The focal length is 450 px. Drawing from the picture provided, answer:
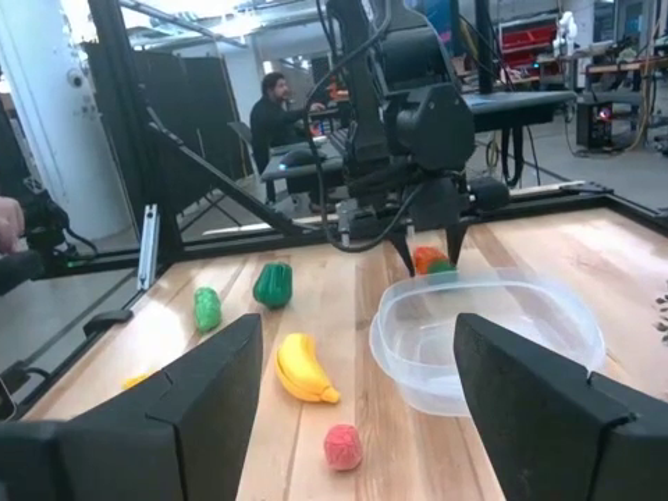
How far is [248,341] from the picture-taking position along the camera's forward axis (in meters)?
0.088

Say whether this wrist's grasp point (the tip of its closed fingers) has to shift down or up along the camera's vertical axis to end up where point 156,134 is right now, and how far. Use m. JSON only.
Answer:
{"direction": "up", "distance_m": 0.205}

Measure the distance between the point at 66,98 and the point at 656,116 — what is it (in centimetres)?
529.2

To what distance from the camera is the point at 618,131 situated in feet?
14.873

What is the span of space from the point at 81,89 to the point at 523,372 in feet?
14.426

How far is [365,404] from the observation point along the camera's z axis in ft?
1.214

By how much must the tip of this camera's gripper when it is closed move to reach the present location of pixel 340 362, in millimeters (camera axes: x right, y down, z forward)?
(-1, 87, 321)

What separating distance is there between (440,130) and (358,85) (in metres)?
0.103

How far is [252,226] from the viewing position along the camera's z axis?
864mm

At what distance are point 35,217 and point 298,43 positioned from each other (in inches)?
156.57

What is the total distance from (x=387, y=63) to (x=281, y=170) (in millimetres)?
668

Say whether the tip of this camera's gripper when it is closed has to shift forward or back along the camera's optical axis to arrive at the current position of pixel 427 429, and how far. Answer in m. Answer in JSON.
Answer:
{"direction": "forward", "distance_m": 0.226}

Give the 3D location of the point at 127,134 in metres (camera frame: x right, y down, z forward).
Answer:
(-0.329, -0.185, 0.708)

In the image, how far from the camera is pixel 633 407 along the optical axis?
2.51 inches

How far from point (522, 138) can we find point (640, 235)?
87.4 centimetres

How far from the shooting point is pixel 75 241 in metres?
0.834

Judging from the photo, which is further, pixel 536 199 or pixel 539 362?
pixel 536 199

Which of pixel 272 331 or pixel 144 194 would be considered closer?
pixel 272 331

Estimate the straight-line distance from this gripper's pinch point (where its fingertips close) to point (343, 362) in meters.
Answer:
0.332

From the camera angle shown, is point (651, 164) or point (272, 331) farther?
point (651, 164)

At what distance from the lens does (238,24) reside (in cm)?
422.2

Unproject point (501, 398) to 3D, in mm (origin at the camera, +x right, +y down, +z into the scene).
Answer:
(31, 28, 85)

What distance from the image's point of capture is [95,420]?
5.6 centimetres

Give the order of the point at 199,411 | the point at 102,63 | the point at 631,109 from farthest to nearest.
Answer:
the point at 631,109 → the point at 102,63 → the point at 199,411

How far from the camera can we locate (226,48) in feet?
14.054

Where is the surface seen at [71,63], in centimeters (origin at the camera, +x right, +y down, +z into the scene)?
(-215.3, -153.5, 362.0)

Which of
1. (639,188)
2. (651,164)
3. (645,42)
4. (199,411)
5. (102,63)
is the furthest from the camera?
(645,42)
